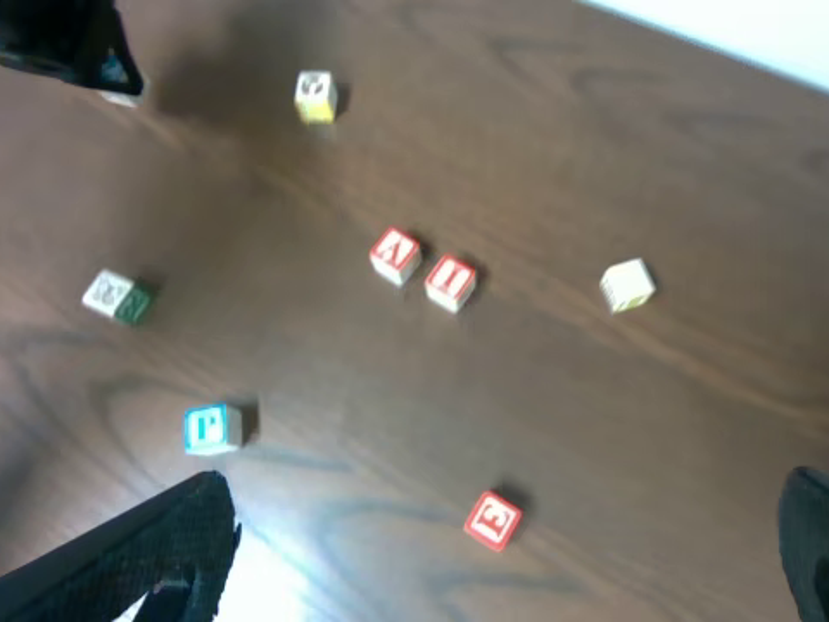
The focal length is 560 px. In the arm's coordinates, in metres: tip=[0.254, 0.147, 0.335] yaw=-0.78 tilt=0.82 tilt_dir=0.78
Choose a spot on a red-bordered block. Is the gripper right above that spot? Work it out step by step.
Red-bordered block: at (493, 520)
Spot straight below the gripper: (492, 534)
Gap right in the image ~ 0.000 m
Gap up in the image ~ 0.008 m
Image right, in the arm's axes = (cos(yaw), sin(yaw)) = (cos(-0.78), sin(-0.78)) = (0.711, -0.703)
Image up, in the arm's axes = (-sin(yaw), cos(yaw)) = (0.703, 0.711)
Move = gap right * image right + gap up * image up = 0.000 * (0.711, -0.703) + 0.008 * (0.703, 0.711) = (0.006, 0.006) m
Target = tip + move = (0.254, 0.147) + (0.006, 0.006) = (0.260, 0.153) m
Length of the move = sqrt(0.006**2 + 0.006**2) = 0.008 m
Lined up (within 0.02 m)? 0.008 < 0.02, so yes
